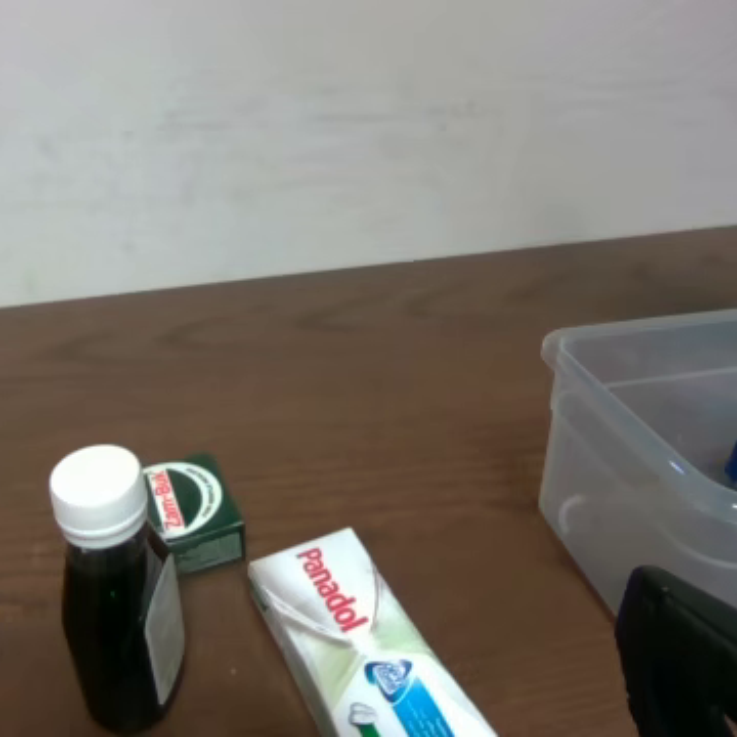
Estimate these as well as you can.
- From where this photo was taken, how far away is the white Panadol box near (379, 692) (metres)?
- Depth: 0.230 metres.
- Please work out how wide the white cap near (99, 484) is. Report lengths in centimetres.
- 2.8 centimetres, roughly.
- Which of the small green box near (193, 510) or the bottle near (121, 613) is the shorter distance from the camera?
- The bottle is closer.
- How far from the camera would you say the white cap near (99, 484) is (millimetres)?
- That's 207 millimetres.
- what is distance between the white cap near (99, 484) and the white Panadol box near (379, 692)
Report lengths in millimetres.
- Around 121 millimetres.
